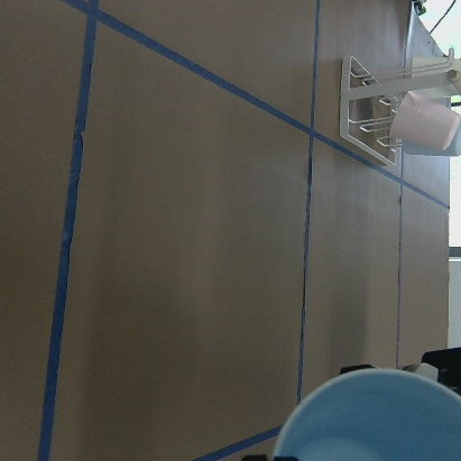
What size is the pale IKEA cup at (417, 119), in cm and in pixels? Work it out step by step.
Real span ≈ 8.9 cm
Endpoints: (397, 110), (452, 137)
Apparent span = √((452 − 397)² + (137 − 110)²) = 61 px
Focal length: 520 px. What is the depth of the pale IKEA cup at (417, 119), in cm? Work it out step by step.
Distance = focal length × real span / apparent span = 520 × 8.9 / 61 = 75.9 cm
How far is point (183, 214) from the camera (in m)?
0.515
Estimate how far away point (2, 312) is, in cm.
35.9
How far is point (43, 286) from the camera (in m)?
0.385
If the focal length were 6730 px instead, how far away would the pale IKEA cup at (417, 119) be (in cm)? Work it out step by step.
Distance = focal length × real span / apparent span = 6730 × 8.9 / 61 = 981.9 cm
